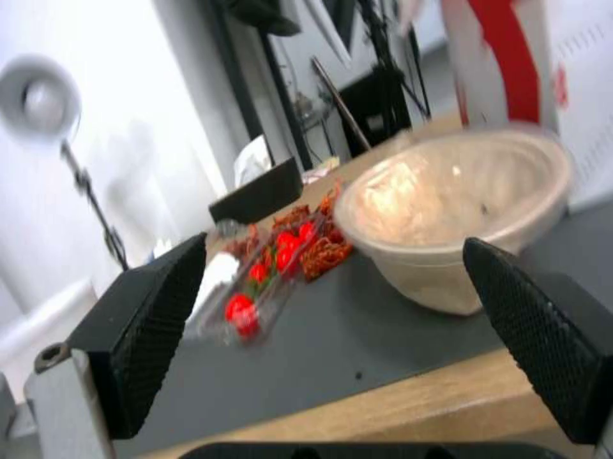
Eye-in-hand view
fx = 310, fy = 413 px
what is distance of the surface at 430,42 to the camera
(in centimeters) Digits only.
223.5
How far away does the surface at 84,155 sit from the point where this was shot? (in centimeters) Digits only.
94.0
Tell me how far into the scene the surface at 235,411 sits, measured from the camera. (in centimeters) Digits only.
26.3
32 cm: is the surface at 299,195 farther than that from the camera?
Yes.
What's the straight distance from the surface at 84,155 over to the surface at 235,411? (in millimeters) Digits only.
961
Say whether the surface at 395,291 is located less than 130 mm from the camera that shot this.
No.
